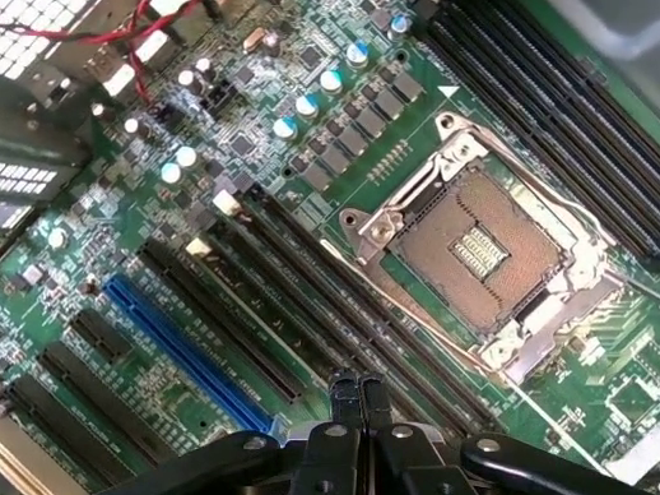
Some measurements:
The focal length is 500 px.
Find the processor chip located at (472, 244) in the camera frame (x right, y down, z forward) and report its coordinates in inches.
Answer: (2.5, -0.1, 8.1)
